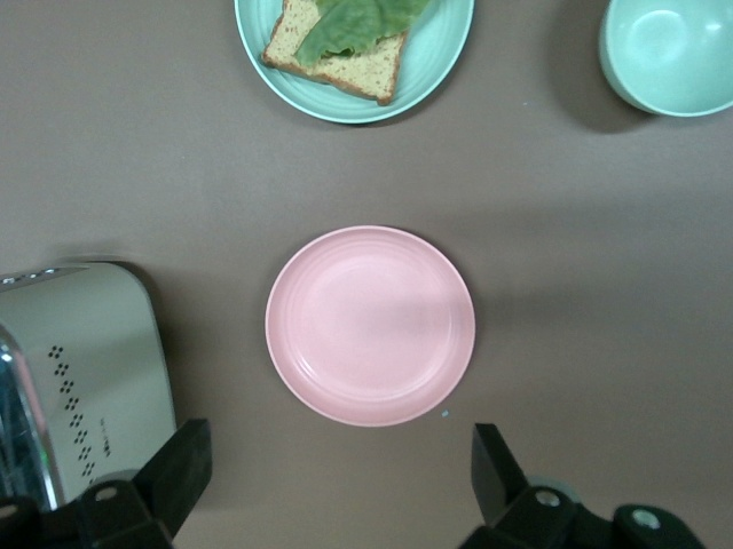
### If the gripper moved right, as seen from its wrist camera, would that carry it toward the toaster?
no

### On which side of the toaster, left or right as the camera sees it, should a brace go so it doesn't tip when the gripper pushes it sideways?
left

